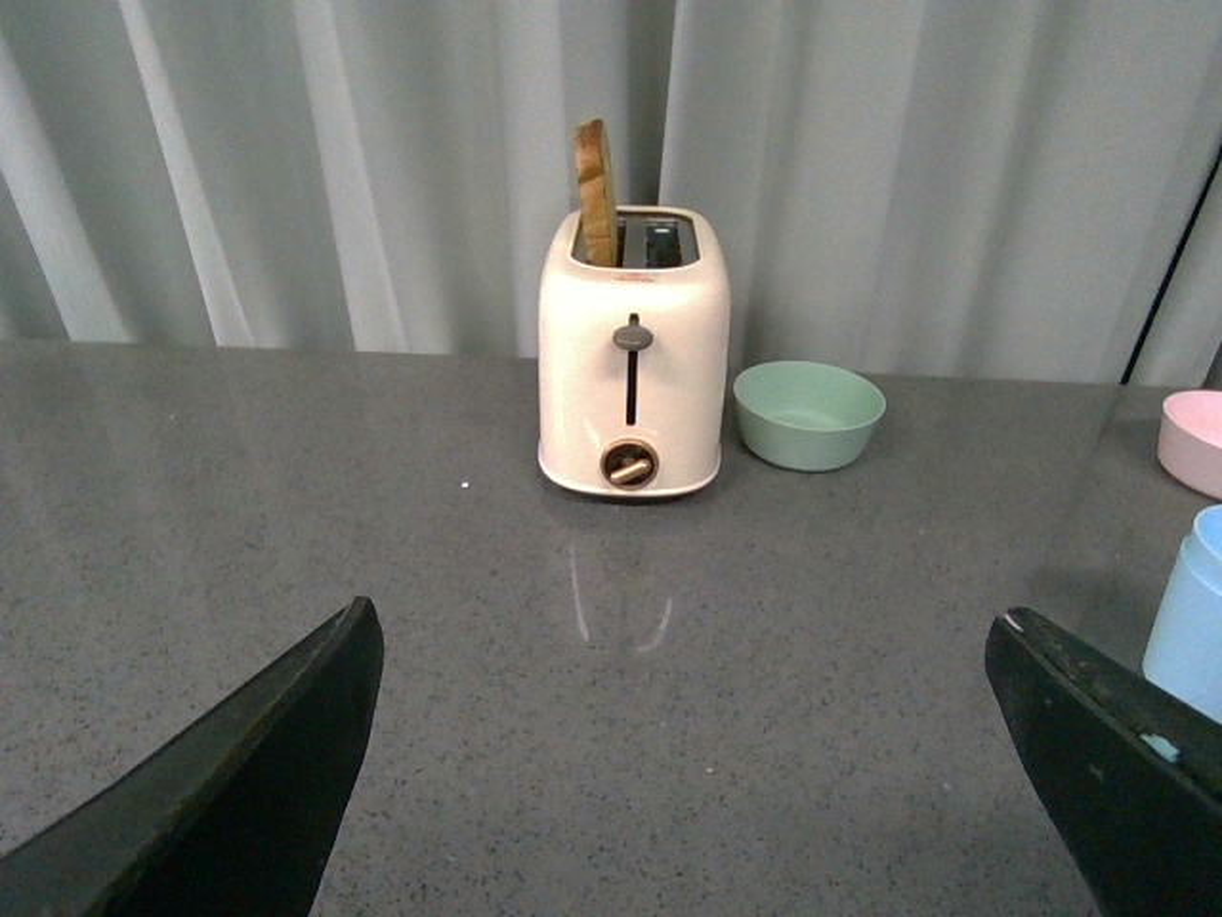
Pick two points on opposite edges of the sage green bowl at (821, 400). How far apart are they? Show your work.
Real size ≈ 11.4 cm
Edges: (739, 416), (879, 416)
Apparent size = 879 - 739 = 140 px
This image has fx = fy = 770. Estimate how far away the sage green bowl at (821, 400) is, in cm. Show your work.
Depth = focal length · real size / apparent size = 770 · 11.4 / 140 = 62.7 cm
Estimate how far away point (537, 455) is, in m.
0.616
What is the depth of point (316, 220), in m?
0.730
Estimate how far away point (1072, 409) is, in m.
0.702
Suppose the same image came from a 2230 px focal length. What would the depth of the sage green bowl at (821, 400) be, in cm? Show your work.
Depth = focal length · real size / apparent size = 2230 · 11.4 / 140 = 181.6 cm
